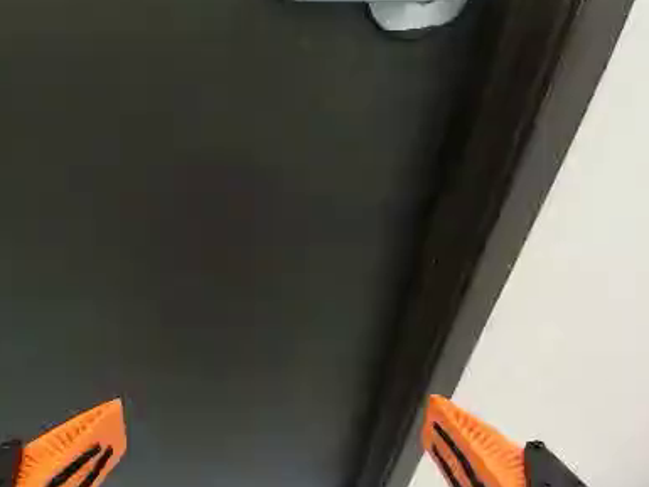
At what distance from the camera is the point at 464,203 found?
1.360 feet

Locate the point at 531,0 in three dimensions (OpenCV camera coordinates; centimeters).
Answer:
(14.3, -16.7, 33.6)

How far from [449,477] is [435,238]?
0.327m

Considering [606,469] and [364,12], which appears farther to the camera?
[606,469]

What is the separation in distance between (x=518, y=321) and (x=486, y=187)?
0.614ft

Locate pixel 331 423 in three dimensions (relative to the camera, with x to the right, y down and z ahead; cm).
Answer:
(1.2, 29.5, 62.6)

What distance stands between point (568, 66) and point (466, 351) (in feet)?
0.919

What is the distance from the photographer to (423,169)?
1.429 ft

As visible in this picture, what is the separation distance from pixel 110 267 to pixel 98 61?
196 mm

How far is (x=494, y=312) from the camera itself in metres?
0.472

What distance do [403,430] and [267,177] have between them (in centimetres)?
39.7

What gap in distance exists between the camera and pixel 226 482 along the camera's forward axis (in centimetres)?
66.6

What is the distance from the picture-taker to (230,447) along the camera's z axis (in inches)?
24.11

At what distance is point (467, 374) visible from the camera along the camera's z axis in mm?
526

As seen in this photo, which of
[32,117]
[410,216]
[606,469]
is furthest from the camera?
[606,469]

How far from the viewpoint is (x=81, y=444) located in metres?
0.131

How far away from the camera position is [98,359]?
470mm

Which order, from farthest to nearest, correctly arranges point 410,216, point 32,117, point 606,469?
point 606,469 → point 410,216 → point 32,117

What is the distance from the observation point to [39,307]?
0.417 meters

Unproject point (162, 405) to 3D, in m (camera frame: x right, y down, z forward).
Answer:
(-0.236, 0.234, 0.532)

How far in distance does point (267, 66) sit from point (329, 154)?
0.093 m
